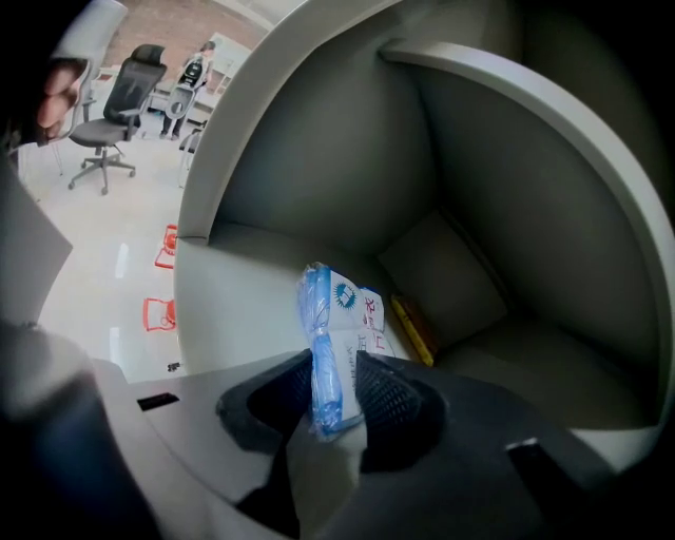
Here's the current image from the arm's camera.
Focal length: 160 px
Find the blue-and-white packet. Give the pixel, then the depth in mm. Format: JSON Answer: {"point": [334, 301], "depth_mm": 121}
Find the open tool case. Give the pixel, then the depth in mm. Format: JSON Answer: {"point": null, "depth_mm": null}
